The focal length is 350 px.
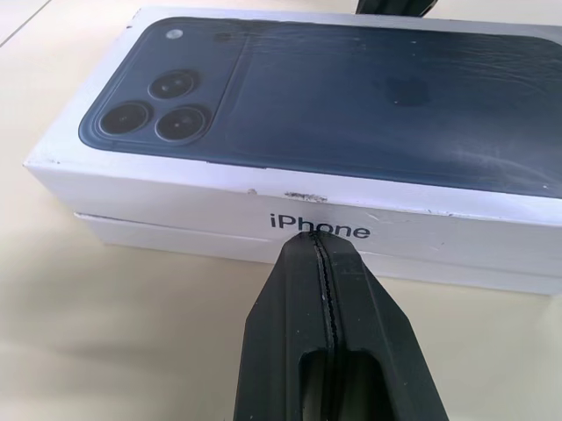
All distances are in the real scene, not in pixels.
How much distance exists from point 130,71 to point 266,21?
0.06 metres

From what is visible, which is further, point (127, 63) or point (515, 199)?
point (127, 63)

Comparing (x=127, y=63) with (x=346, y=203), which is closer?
(x=346, y=203)

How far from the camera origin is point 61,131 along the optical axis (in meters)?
0.11

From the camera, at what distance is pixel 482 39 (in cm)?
12.4

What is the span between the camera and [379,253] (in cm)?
10.6

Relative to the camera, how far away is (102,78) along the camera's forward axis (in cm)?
11.9

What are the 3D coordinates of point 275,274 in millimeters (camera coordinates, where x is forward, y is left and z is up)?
(77, 1, -14)

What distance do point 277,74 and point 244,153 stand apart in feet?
0.12

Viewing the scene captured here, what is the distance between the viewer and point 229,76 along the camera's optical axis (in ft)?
0.38

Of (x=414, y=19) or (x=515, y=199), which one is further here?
(x=414, y=19)

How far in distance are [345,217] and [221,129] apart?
0.04m

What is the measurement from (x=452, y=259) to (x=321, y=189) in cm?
4.9

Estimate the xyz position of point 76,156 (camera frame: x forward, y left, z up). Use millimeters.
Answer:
(100, 60, 16)

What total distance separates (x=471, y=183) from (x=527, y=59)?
65 millimetres

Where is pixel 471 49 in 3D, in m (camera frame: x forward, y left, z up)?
(0.121, -0.067, 0.058)

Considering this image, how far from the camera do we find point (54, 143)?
0.10m

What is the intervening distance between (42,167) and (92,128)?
1.8 centimetres

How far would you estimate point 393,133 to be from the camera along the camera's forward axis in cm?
9.9

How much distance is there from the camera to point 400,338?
0.06 meters

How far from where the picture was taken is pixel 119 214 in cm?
11.4
